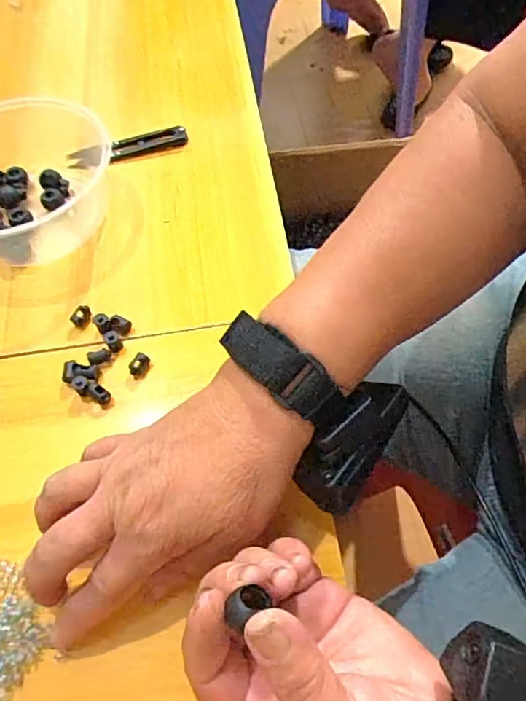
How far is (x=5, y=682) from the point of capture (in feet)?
0.820

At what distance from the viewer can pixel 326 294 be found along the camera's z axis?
24.1 cm

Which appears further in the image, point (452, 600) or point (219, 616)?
point (452, 600)

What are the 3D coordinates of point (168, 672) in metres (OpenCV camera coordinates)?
(-0.046, 0.157, 0.252)

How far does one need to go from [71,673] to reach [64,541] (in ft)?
0.248

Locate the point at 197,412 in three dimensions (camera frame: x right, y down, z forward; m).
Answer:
(-0.031, 0.029, 0.247)

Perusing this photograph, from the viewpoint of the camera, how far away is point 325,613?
23.5 centimetres

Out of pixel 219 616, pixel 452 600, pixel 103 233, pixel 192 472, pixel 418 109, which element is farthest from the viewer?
pixel 418 109

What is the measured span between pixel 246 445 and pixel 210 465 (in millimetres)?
18

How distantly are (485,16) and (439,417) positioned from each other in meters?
1.049

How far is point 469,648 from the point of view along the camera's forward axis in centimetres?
20.2

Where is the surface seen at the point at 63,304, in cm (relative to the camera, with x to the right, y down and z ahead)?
(-14.3, -3.3, 37.0)

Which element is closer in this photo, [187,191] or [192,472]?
[192,472]

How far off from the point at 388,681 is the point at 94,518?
145mm

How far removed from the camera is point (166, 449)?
0.785 feet

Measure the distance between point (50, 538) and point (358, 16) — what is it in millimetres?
1594

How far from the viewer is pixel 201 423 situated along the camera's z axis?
24.1 centimetres

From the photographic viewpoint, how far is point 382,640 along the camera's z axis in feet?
0.756

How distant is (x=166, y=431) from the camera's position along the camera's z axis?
0.815 ft

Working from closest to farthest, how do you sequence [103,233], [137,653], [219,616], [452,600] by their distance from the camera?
[219,616], [137,653], [452,600], [103,233]

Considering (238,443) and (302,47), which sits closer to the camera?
(238,443)

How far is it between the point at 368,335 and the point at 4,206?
32.7 cm

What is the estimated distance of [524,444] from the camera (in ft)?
0.858
